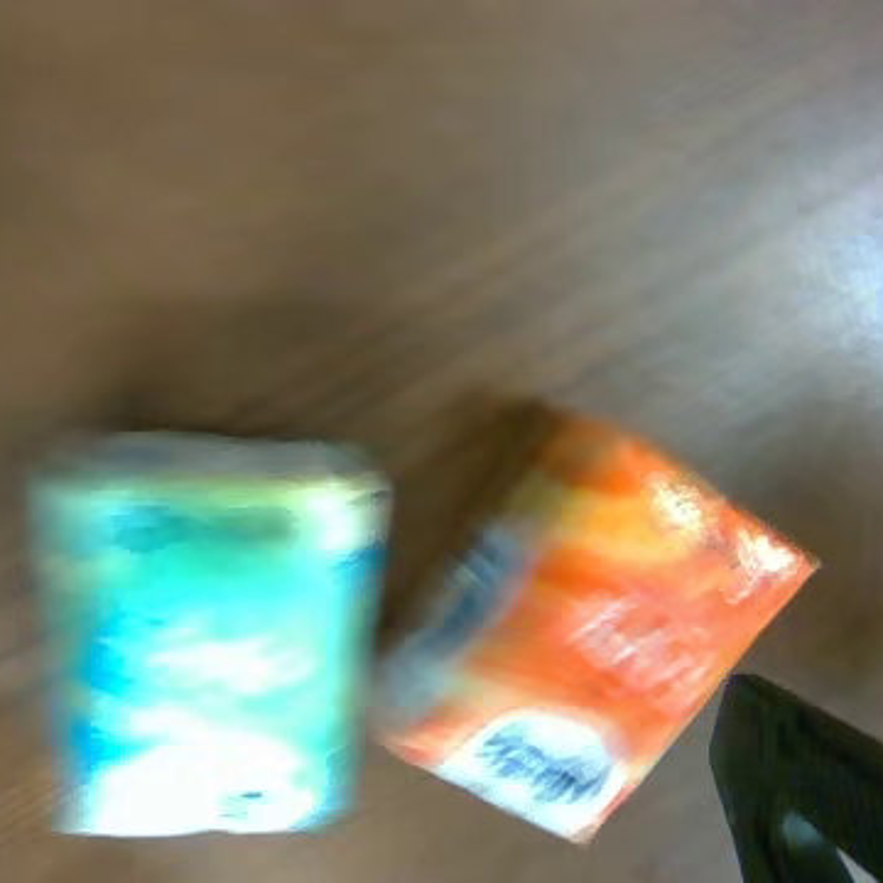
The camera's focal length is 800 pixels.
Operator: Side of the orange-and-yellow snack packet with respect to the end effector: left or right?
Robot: right
